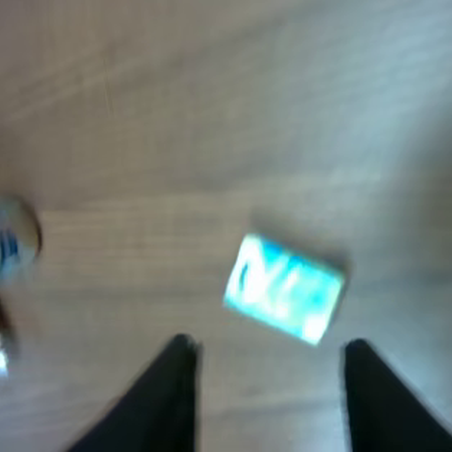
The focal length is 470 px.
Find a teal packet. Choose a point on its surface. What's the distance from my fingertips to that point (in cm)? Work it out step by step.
Where the fingertips would meet: at (282, 362), depth ≈ 9.5 cm
Teal packet: at (282, 291), depth ≈ 31.5 cm
Forward = object depth − fingertip depth = 31.5 − 9.5 = 22.0 cm
Right of the fingertips ≈ 0.0 cm
Down from the fingertips ≈ 3.3 cm
Distance = √(forward² + right² + down²) = √(22.0² + 0.0² + 3.3²) = 22.2 cm
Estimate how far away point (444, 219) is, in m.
0.306
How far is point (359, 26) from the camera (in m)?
0.301
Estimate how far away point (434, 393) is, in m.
0.326
